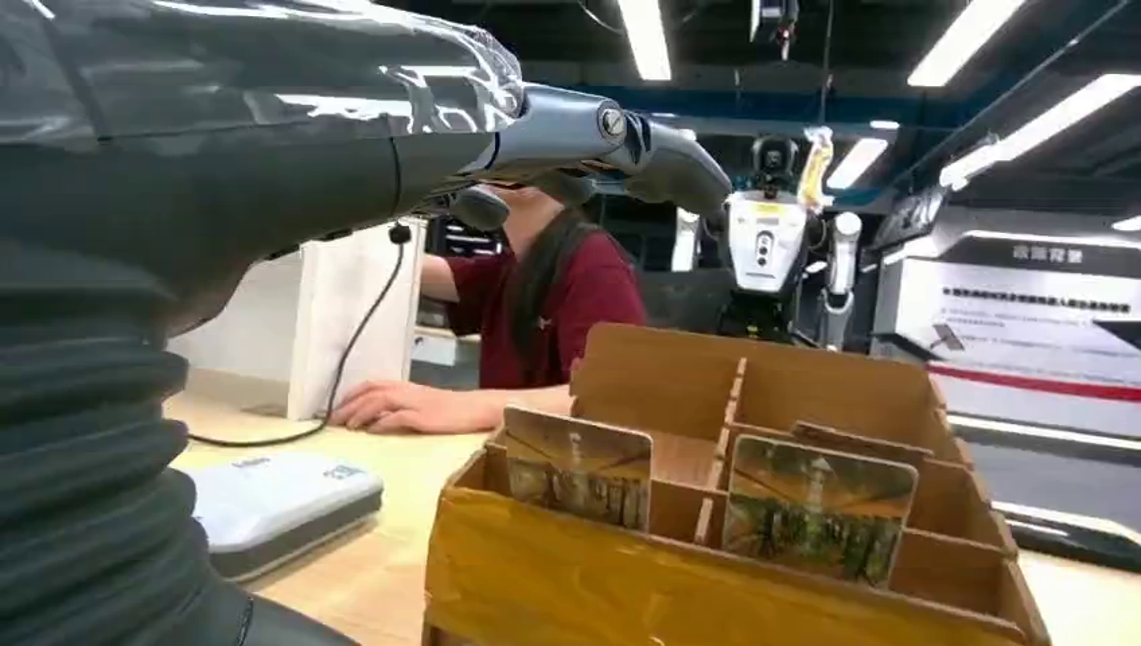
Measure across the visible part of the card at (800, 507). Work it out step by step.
Actual span ≈ 5.6 cm
Endpoints: (729, 494), (902, 527)
Span in pixels = sqrt((902 - 729)^2 + (527 - 494)^2) = 176 px
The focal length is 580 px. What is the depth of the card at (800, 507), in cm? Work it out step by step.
Distance = focal length * actual span / span in pixels = 580 * 5.6 / 176 = 18.5 cm
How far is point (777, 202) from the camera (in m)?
2.034
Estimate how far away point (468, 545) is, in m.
0.225
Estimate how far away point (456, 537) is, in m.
0.227
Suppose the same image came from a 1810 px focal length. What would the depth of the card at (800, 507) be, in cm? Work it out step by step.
Distance = focal length * actual span / span in pixels = 1810 * 5.6 / 176 = 57.6 cm
